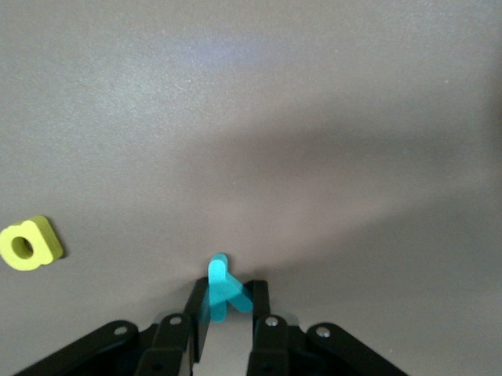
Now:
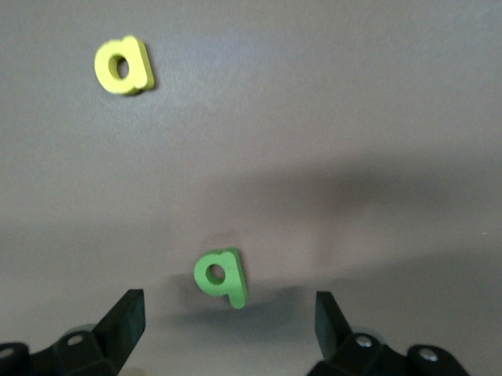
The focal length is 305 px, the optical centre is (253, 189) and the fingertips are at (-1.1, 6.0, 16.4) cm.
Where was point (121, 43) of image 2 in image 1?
[20, 226]
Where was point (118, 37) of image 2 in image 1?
[16, 220]
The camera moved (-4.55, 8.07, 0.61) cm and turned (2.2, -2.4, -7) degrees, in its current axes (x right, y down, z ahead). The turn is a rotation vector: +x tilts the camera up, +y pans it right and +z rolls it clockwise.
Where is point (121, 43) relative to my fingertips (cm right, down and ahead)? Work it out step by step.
Match in image 1: (20, 226)
Lens distortion: small
Corrected for the turn = (20, 226) rotated by (-2.2, 2.4, 7) degrees = (35, 209)
Shift in y = 209 - 43 = 166 px
Pixels from centre = 209 - 189 = 20 px
Depth = (focal length * move down - pixels from centre * move ahead) / shift = (305 * 8.07 - 20 * 0.61) / 166 = (2461.35 - 12.2) / 166 = 2449.15 / 166 = 14.8 cm
Right of the camera = (x - centre x) * depth / focal length = (121 - 253) * 14.8 / 305 = -6.4 cm
Down from the camera = (y - centre y) * depth / focal length = (43 - 189) * 14.8 / 305 = -7.1 cm
From the fingertips = (right, down, depth) - fingertips = (-6.4, -7.1, 14.8) - (-1.1, 6.0, 16.4) = (-5.3, -13.1, -1.6) cm
Between the fingers? no
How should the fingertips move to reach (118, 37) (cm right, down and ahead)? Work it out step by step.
Match in image 1: (16, 220)
Lens distortion: small
Corrected for the turn = (16, 220) rotated by (-2.2, 2.4, 7) degrees = (33, 203)
Shift in y = 203 - 37 = 166 px
Pixels from centre = 203 - 189 = 14 px
Depth = (focal length * move down - pixels from centre * move ahead) / shift = (305 * 8.07 - 14 * 0.61) / 166 = (2461.35 - 8.54) / 166 = 2452.81 / 166 = 14.8 cm
Right of the camera = (x - centre x) * depth / focal length = (118 - 253) * 14.8 / 305 = -6.6 cm
Down from the camera = (y - centre y) * depth / focal length = (37 - 189) * 14.8 / 305 = -7.4 cm
From the fingertips = (right, down, depth) - fingertips = (-6.6, -7.4, 14.8) - (-1.1, 6.0, 16.4) = (-5.5, -13.4, -1.6) cm
Between the fingers? no
